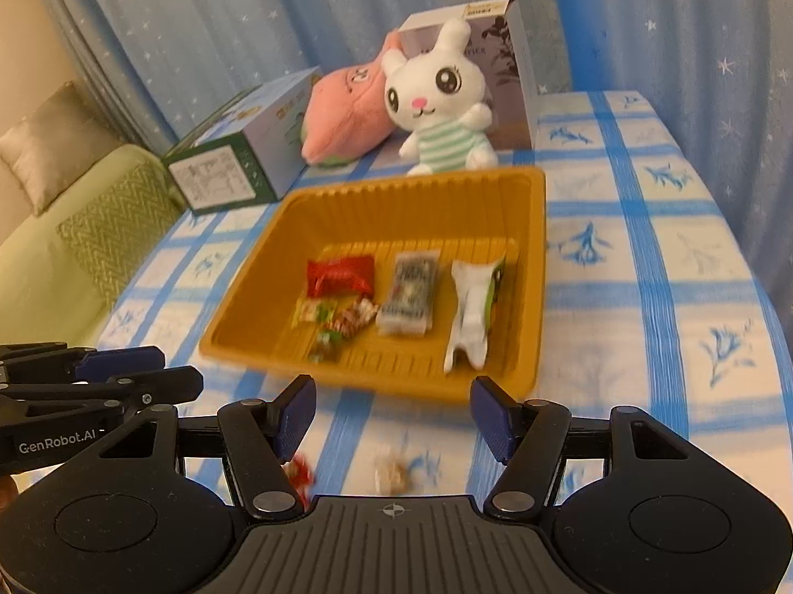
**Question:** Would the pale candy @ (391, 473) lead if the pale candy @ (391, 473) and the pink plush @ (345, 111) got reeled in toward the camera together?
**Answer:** Yes.

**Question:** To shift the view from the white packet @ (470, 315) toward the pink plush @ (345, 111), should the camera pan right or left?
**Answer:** Left.

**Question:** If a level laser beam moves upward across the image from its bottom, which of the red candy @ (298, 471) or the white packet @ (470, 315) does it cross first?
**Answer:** The red candy.

